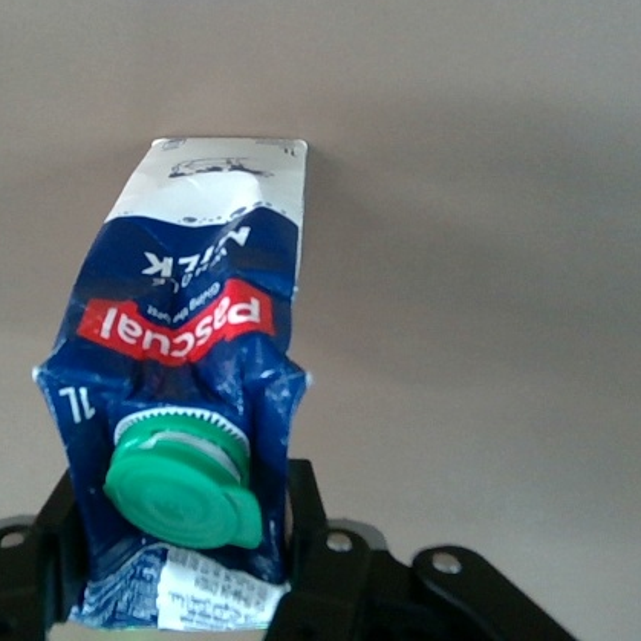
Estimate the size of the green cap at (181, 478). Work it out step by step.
True size ≈ 2.9 cm
Edges: (106, 478), (247, 478)
Size in the image = 247 − 106 = 141 px
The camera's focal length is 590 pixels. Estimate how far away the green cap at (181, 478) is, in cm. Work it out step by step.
Distance from the camera = focal length × true size ÷ size in the image = 590 × 2.9 ÷ 141 = 12.1 cm
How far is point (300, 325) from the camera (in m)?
0.33
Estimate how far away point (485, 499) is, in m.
0.38
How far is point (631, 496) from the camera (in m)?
0.37
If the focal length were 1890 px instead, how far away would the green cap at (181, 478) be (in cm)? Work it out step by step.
Distance from the camera = focal length × true size ÷ size in the image = 1890 × 2.9 ÷ 141 = 38.9 cm
